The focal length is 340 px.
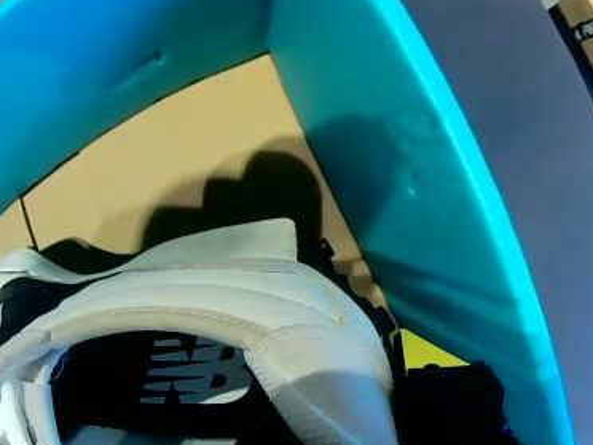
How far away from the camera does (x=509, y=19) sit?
0.771ft

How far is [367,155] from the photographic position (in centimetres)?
13.2

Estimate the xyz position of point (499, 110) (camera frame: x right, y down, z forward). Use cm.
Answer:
(16.5, -9.4, 23.0)

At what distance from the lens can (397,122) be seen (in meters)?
0.096

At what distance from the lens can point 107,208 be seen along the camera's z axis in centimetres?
19.5

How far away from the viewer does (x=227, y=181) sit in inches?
8.01

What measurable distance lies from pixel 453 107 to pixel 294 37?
3.97 inches

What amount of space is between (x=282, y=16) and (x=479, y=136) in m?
0.176

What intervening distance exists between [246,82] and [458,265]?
17.1cm

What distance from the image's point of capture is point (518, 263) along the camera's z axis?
78 millimetres

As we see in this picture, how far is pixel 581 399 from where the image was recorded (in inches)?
9.31

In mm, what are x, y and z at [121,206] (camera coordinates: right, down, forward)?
(-114, -9, 196)

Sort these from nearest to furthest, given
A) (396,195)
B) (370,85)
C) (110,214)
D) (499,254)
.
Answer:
(499,254) < (370,85) < (396,195) < (110,214)

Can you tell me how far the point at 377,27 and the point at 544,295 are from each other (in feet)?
0.898

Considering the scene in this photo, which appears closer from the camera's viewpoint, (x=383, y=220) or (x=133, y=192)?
(x=383, y=220)

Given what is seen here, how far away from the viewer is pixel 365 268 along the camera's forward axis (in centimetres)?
21.3

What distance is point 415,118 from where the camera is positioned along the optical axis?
8.6 centimetres

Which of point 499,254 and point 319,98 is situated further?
point 319,98

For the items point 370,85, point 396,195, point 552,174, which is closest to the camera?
point 370,85

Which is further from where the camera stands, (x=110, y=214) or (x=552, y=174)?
(x=552, y=174)

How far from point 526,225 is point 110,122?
0.322m

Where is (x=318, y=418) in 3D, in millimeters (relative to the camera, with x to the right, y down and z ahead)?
(2, 42, 64)

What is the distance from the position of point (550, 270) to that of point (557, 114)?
6.04 inches
